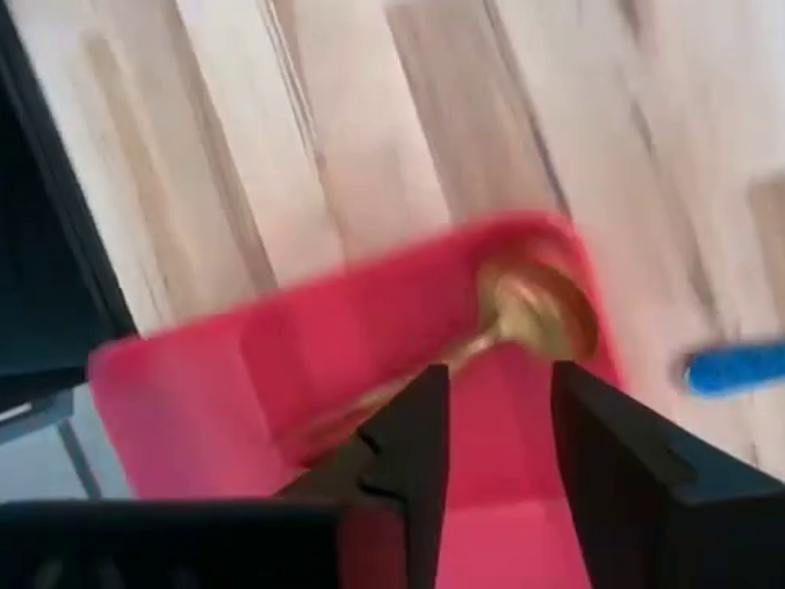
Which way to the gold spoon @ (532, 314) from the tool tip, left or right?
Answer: right
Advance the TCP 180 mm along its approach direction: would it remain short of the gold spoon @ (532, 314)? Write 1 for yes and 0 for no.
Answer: 0
